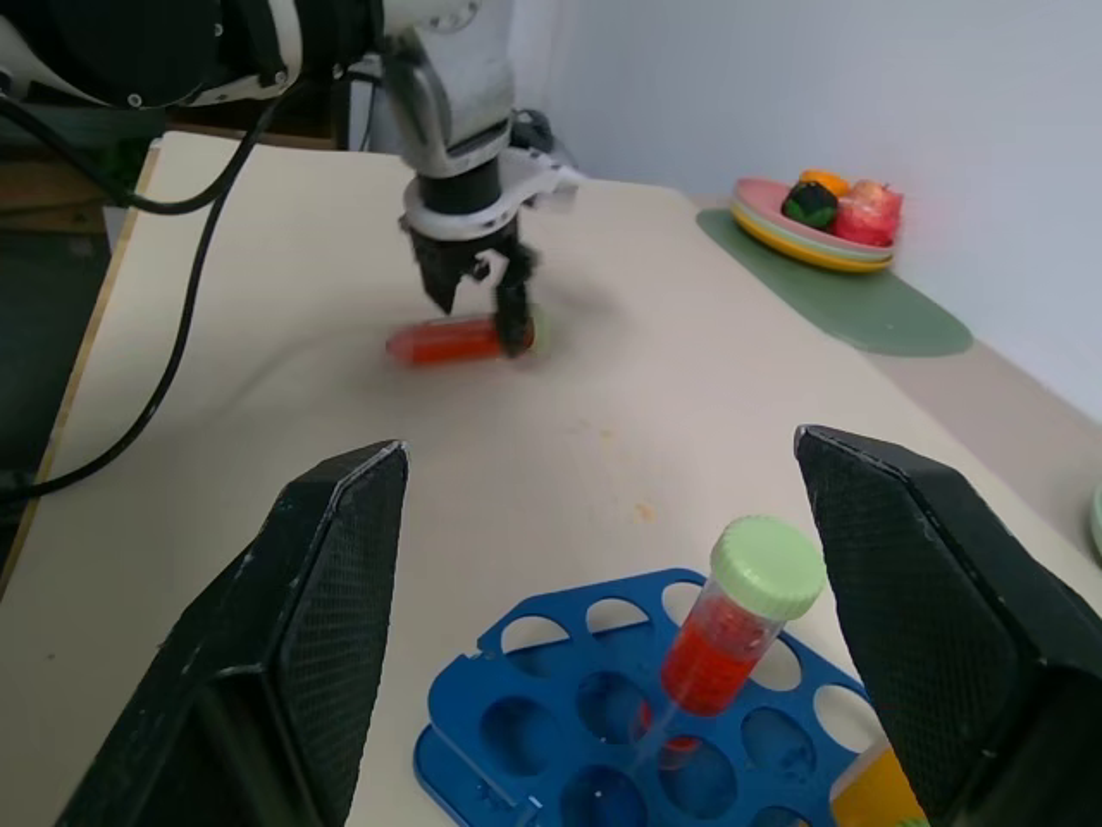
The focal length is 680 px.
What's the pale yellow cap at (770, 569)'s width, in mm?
Approx. 32mm
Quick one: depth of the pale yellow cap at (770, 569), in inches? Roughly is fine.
Approx. 8in
